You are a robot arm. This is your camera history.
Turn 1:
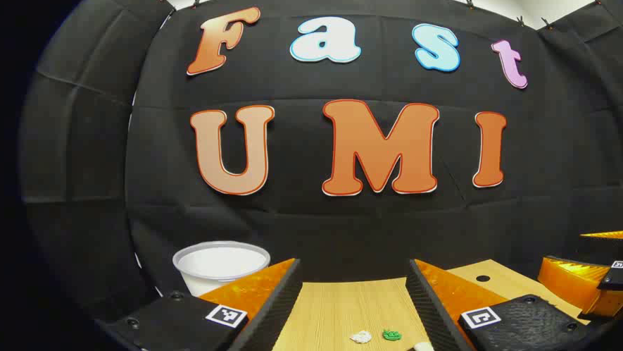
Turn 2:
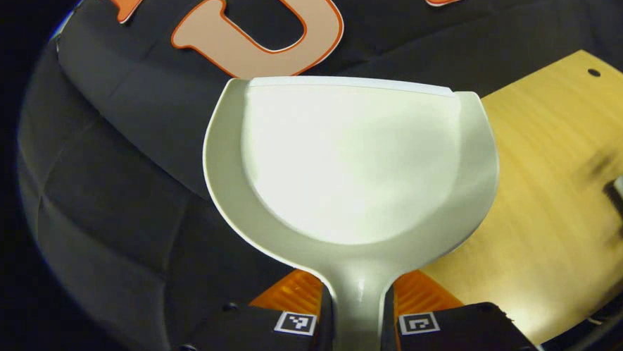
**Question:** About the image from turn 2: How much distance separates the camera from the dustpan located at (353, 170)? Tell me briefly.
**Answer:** 153 millimetres.

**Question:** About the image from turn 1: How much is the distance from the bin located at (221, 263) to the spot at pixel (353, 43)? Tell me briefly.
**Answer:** Just about 715 millimetres.

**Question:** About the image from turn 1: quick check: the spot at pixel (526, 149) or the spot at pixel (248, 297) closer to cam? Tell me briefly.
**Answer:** The spot at pixel (248, 297), it seems.

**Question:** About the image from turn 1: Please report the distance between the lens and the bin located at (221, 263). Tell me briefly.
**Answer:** 464 millimetres or so.

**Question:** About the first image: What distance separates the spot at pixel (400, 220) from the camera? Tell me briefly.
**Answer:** Depth: 520 millimetres.

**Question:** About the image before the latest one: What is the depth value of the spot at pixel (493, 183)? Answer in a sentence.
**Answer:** The spot at pixel (493, 183) sits about 481 millimetres away.

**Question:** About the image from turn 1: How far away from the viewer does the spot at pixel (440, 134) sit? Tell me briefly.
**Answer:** 496 millimetres or so.

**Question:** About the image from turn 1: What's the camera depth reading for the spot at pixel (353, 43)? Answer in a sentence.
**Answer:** Its depth is about 509 millimetres.

